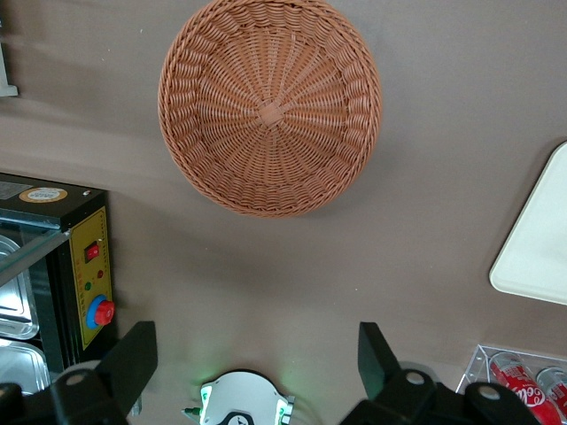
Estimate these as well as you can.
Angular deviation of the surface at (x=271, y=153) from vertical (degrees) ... 88
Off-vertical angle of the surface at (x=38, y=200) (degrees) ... 0
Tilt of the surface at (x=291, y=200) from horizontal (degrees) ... 60
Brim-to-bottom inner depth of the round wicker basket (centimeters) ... 5
